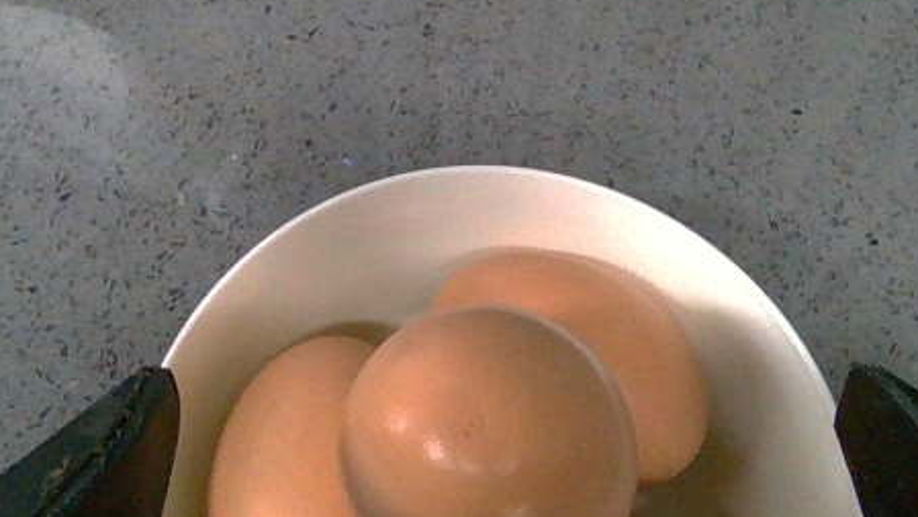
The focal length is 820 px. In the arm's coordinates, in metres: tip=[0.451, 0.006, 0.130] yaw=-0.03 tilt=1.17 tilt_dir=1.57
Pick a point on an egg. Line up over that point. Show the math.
Egg: at (489, 464)
Where the gripper would land: (489, 390)
Error right in the picture ≈ 0.000 m
Error up in the picture ≈ -0.009 m
Picture right, in the arm's axes = (cos(yaw), sin(yaw)) = (cos(-0.03), sin(-0.03)) = (1.000, -0.030)
Picture up, in the arm's axes = (-sin(yaw), cos(yaw)) = (0.030, 1.000)
Move = error right × picture right + error up × picture up = 0.000 × (1.000, -0.030) + (-0.009) × (0.030, 1.000) = (0.000, -0.009) m
New position = tip + move = (0.451, 0.006) + (0.000, -0.009) = (0.451, -0.003) m
Length of the move = √(0.000² + (-0.009)²) = 0.009 m
Lined up to begin with (within 0.02 m)? 0.009 < 0.02, so yes
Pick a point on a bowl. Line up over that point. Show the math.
Bowl: at (362, 258)
Where the gripper would land: (489, 390)
Error right in the picture ≈ -0.022 m
Error up in the picture ≈ 0.046 m
Picture right, in the arm's axes = (cos(yaw), sin(yaw)) = (cos(-0.03), sin(-0.03)) = (1.000, -0.030)
Picture up, in the arm's axes = (-sin(yaw), cos(yaw)) = (0.030, 1.000)
Move = error right × picture right + error up × picture up = -0.022 × (1.000, -0.030) + 0.046 × (0.030, 1.000) = (-0.021, 0.047) m
New position = tip + move = (0.451, 0.006) + (-0.021, 0.047) = (0.430, 0.053) m
Length of the move = √((-0.021)² + 0.047²) = 0.051 m
Lined up to begin with (within 0.02 m)? 0.051 ≥ 0.02, so no
